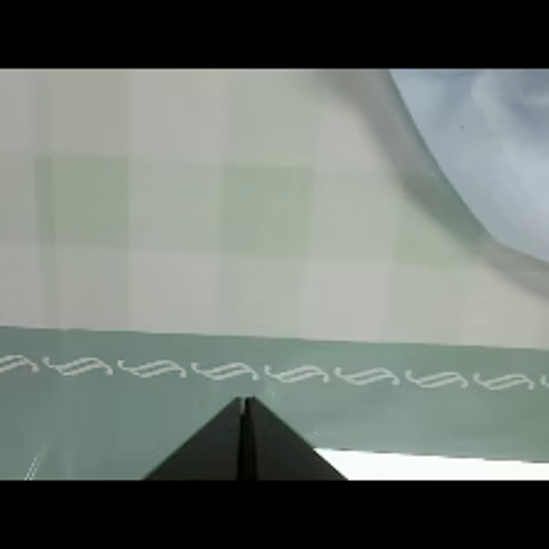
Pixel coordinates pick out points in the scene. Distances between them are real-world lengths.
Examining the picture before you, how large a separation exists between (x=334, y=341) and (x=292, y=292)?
38 mm

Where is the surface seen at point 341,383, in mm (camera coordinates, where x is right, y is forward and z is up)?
(56, 305, -43)

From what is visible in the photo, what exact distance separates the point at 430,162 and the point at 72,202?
16.7 centimetres

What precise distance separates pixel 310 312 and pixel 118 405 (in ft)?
0.371

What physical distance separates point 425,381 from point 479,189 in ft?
0.345

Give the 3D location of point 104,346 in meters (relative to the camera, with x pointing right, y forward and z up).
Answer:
(-0.069, 0.288, -0.021)

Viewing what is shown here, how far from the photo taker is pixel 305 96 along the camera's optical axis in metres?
0.247

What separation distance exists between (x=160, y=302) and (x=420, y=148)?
5.63 inches

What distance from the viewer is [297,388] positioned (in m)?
0.304

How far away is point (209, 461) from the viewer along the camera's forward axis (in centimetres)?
14.0

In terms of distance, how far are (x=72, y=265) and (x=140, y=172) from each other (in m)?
0.056

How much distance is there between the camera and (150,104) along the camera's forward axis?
9.59 inches

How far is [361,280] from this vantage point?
0.281m

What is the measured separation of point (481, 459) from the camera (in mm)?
327

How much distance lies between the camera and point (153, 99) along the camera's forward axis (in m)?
0.243

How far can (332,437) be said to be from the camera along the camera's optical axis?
0.317 metres

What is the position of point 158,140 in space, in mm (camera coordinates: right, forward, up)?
(-36, 250, 73)

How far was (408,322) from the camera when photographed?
0.290 meters
